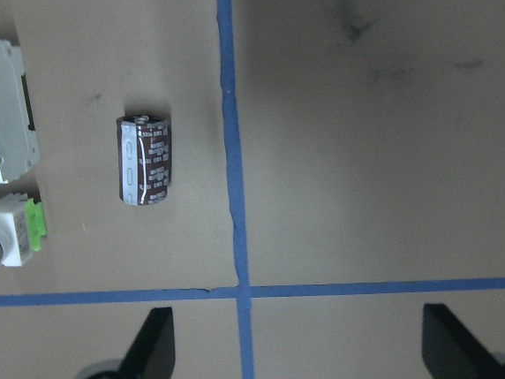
How much do the fingers need to go left or right to get in line with the capacitor at x=143, y=135? Use centimetres. Format: JSON Positive means right.
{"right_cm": -8.2}
How much farther forward along the approach axis is the capacitor at x=143, y=135 than the fingertips? Use centimetres. Format: JSON
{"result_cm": 8.6}
